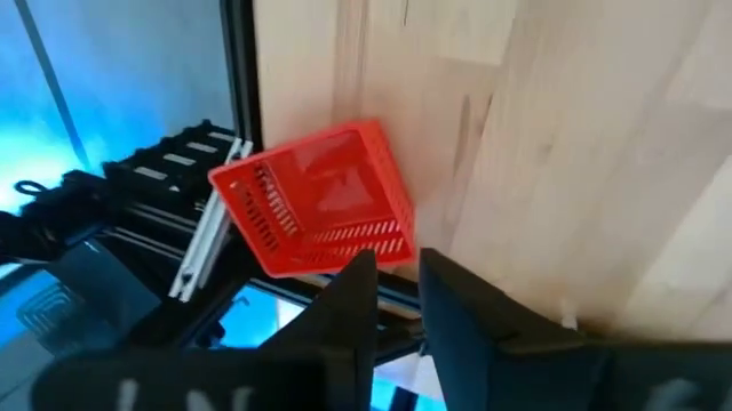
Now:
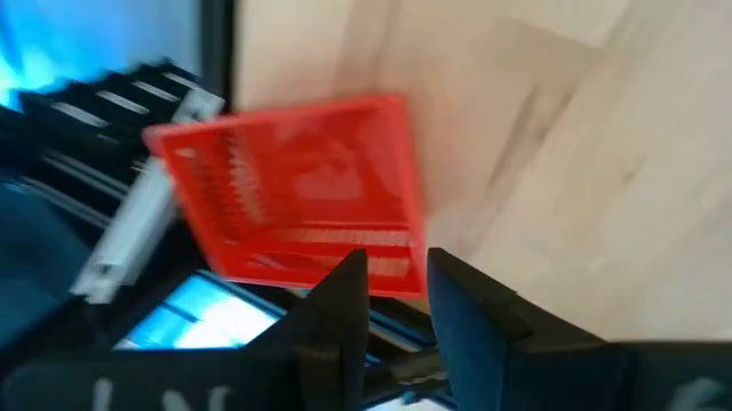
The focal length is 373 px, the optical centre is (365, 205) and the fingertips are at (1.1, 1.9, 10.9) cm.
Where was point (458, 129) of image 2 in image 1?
[423, 135]
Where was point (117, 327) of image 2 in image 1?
[199, 319]
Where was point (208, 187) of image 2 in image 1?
[251, 209]
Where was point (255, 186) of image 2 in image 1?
[284, 203]
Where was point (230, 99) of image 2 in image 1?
[261, 143]
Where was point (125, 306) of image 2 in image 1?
[203, 304]
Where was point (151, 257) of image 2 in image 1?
[216, 266]
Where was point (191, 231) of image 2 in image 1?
[246, 243]
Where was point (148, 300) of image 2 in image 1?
[218, 298]
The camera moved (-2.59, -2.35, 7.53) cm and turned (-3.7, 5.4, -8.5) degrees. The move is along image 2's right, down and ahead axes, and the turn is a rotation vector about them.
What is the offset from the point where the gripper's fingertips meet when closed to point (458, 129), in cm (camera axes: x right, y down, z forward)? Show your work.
In image 1: (423, 135)
Lens distortion: small
Corrected for the turn = (423, 135) rotated by (3.7, -5.4, 8.5) degrees = (400, 118)
Disparity in x = 400 - 458 = -58 px
Pixels from centre = 400 - 365 = 35 px
Depth = (focal length × move right - pixels from centre × move ahead) / disparity = (373 × (-2.59) - 35 × 7.53) / (-58) = (-966.07 - 263.55) / (-58) = -1229.62 / (-58) = 21.2 cm
Right of the camera = (x - centre x) × depth / focal length = (458 - 365) × 21.2 / 373 = 5.3 cm
Down from the camera = (y - centre y) × depth / focal length = (129 - 205) × 21.2 / 373 = -4.3 cm
From the fingertips = (right, down, depth) - fingertips = (5.3, -4.3, 21.2) - (1.1, 1.9, 10.9) = (4.2, -6.2, 10.3) cm
Between the fingers? no
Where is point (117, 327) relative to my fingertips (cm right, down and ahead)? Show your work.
In image 1: (199, 319)
Lens distortion: small
Corrected for the turn = (199, 319) rotated by (3.7, -5.4, 8.5) degrees = (144, 269)
Disparity in y = 269 - 327 = -58 px
Pixels from centre = 269 - 205 = 64 px
Depth = (focal length × move down - pixels from centre × move ahead) / disparity = (373 × (-2.35) - 64 × 7.53) / (-58) = (-876.55 - 481.92) / (-58) = -1358.47 / (-58) = 23.4 cm
Right of the camera ≈ -15.8 cm
Down from the camera ≈ 7.8 cm
From the fingertips = (right, down, depth) - fingertips = (-15.8, 7.8, 23.4) - (1.1, 1.9, 10.9) = (-16.9, 5.9, 12.5) cm
Between the fingers? no
